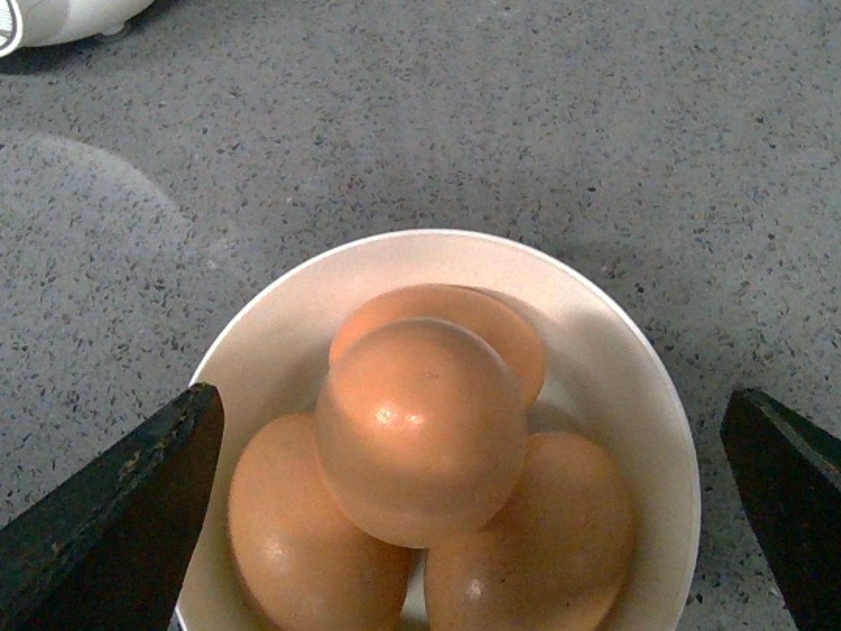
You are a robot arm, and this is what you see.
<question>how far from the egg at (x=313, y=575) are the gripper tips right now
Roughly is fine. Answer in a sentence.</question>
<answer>From the fingertips, the distance to the egg at (x=313, y=575) comes to 2 in.</answer>
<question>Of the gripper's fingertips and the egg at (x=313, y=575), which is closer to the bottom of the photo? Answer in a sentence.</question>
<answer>The egg at (x=313, y=575) is nearer the bottom of the photo than the gripper's fingertips.</answer>
